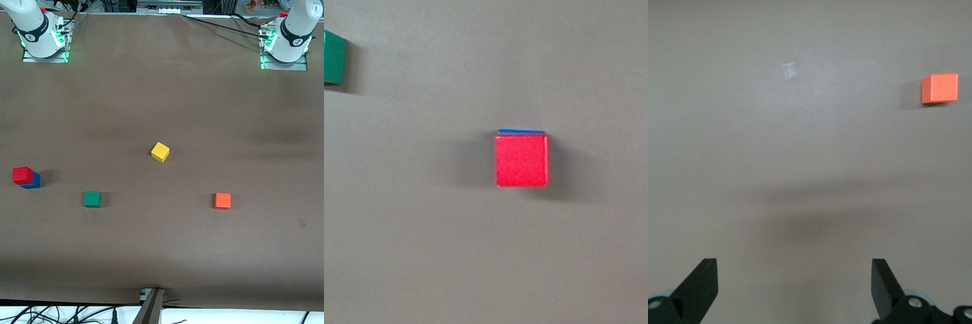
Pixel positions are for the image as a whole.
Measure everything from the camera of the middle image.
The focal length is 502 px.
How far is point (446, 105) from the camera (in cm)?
55.7
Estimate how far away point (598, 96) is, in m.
0.554
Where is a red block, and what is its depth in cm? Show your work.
Pixel: (520, 159)
Opposite edges: (522, 129), (522, 187)
Apparent size = 187 - 129 = 58 px
Actual size ≈ 5.5 cm
Distance = focal length * actual size / apparent size = 502 * 5.5 / 58 = 47.6 cm
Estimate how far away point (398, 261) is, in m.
0.592
